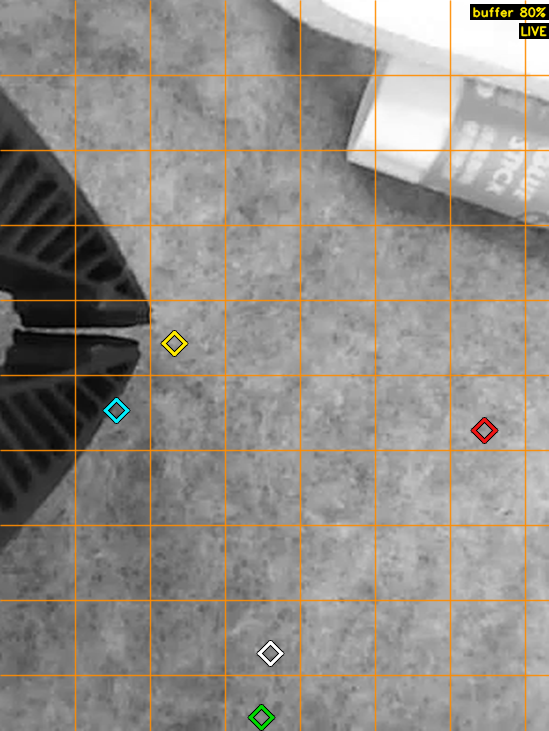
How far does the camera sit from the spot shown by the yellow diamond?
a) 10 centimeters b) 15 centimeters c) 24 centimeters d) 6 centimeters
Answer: b
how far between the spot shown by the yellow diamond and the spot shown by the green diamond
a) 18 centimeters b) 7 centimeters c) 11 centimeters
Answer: b
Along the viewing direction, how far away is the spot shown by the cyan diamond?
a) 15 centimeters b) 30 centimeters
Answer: a
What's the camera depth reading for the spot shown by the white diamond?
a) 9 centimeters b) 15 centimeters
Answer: b
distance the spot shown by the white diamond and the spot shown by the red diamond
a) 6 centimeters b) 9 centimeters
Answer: a
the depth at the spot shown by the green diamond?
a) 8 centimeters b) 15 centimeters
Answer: b
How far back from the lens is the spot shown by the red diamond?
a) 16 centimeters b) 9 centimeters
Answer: a
